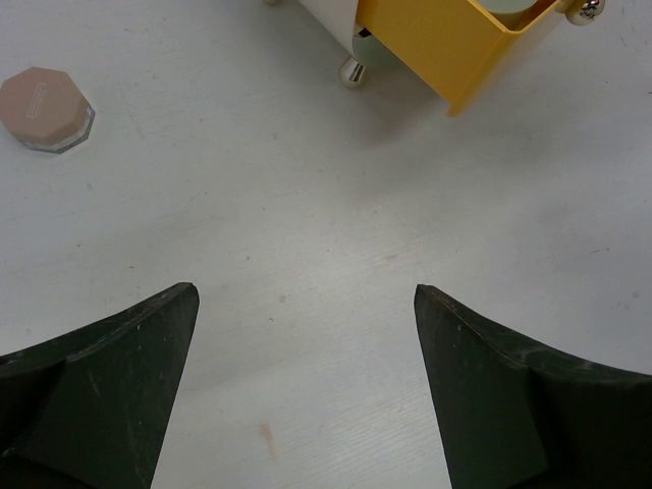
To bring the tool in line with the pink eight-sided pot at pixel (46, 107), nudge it left.
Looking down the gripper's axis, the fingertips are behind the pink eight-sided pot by 21.2 cm.
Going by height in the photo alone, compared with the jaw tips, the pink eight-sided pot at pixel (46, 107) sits higher.
